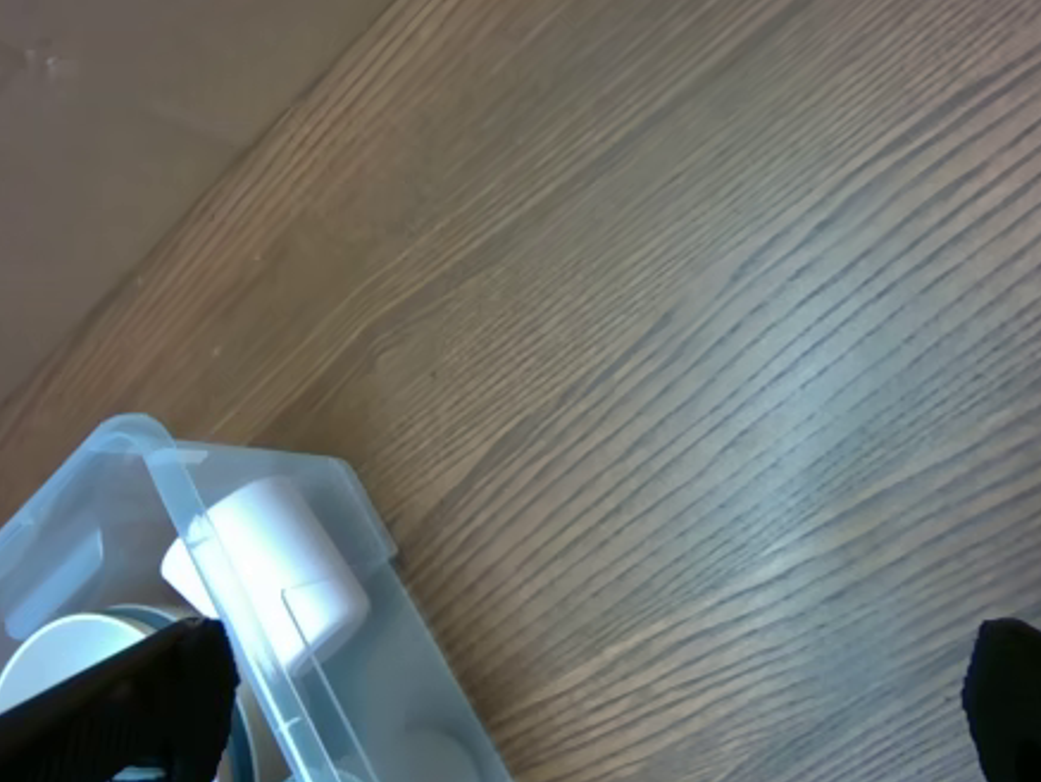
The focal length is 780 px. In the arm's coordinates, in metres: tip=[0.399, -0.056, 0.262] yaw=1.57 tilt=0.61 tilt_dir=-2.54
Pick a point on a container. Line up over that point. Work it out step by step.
Container: at (67, 561)
Where the gripper would land: (813, 495)
Error right in the picture: about -0.353 m
Error up in the picture: about -0.041 m
Picture right, in the arm's axes = (cos(yaw), sin(yaw)) = (cos(1.57), sin(1.57)) = (0.001, 1.000)
Picture up, in the arm's axes = (-sin(yaw), cos(yaw)) = (-1.000, 0.001)
Move = error right * picture right + error up * picture up = -0.353 * (0.001, 1.000) + (-0.041) * (-1.000, 0.001) = (0.041, -0.353) m
New position = tip + move = (0.399, -0.056) + (0.041, -0.353) = (0.440, -0.409) m
Distance to move = sqrt(0.041^2 + (-0.353)^2) = 0.355 m
Lined up before the move (within 0.02 m)? 0.355 >= 0.02, so no
